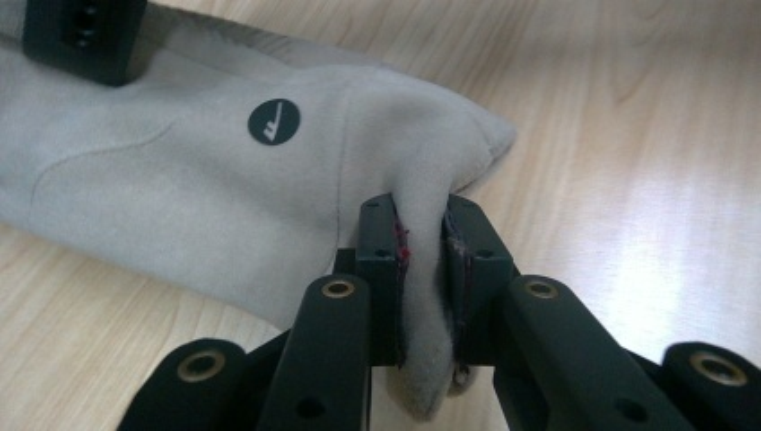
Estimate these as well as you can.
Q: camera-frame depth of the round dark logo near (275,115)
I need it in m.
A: About 0.138 m.
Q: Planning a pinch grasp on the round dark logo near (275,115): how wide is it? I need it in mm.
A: About 18 mm.
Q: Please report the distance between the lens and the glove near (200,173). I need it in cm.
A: About 13.5 cm.
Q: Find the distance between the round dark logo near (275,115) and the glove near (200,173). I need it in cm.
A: About 3.3 cm.
